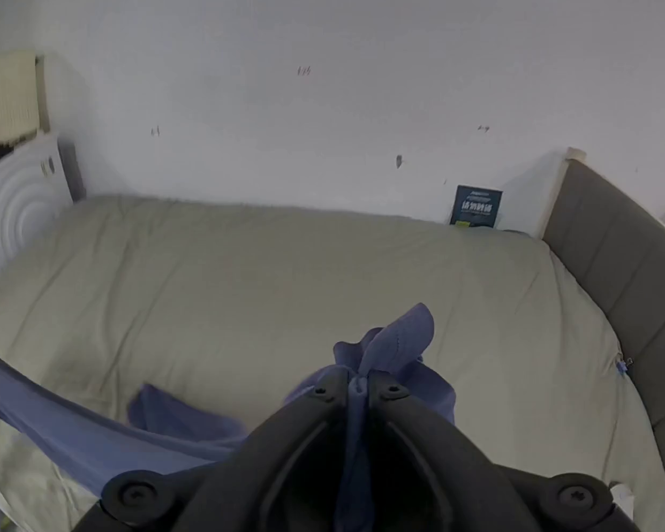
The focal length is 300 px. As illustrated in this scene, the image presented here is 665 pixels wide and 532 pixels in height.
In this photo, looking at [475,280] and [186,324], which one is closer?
[186,324]

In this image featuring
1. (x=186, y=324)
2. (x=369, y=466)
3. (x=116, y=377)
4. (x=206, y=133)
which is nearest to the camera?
(x=369, y=466)

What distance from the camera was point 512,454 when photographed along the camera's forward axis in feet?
1.254

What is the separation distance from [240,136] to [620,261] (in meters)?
1.249

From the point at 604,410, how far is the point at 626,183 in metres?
0.996

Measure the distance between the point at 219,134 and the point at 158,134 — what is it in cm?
30.4

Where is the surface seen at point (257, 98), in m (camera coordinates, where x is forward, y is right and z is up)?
(0.927, -0.271, 0.572)

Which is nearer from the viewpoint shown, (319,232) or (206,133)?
(319,232)

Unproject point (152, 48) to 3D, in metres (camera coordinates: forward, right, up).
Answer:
(0.843, -0.724, 0.813)

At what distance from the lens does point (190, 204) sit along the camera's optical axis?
3.560ft

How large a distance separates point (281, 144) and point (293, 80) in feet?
0.761

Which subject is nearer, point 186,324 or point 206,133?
point 186,324

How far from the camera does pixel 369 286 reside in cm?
72.8

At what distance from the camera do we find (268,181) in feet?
3.633

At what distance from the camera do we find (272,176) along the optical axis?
109.3 cm

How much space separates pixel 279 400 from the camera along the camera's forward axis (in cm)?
49.0

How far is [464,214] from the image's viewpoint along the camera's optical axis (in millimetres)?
1051

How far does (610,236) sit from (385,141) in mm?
753

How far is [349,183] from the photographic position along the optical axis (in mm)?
1062

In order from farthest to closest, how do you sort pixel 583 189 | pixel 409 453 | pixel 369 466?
1. pixel 583 189
2. pixel 369 466
3. pixel 409 453

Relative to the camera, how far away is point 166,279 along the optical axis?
72.9 cm

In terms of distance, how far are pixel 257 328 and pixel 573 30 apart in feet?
4.238

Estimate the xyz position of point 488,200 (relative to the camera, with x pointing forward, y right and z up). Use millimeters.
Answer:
(1000, 572, 236)
